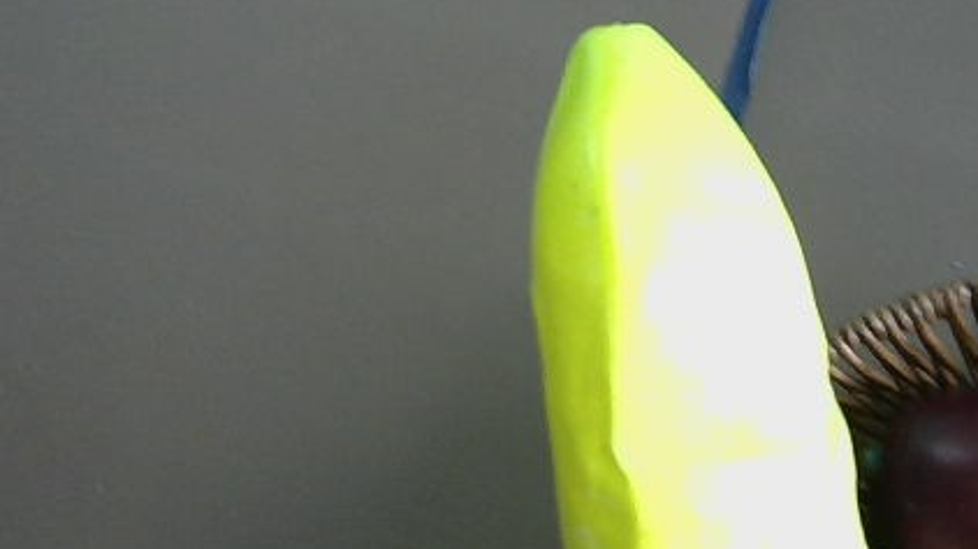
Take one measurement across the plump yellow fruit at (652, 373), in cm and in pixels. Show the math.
Real size ≈ 3.2 cm
Opposite edges: (546, 395), (824, 340)
Size in pixels = √((824 − 546)² + (395 − 340)²) = 283 px
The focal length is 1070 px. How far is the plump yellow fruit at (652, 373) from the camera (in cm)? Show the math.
Depth = focal length × real size / size in pixels = 1070 × 3.2 / 283 = 12.1 cm
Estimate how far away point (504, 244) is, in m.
0.38
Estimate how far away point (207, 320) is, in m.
0.41
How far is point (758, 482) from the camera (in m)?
0.11
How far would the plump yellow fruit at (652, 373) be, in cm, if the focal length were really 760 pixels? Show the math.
Depth = focal length × real size / size in pixels = 760 × 3.2 / 283 = 8.6 cm
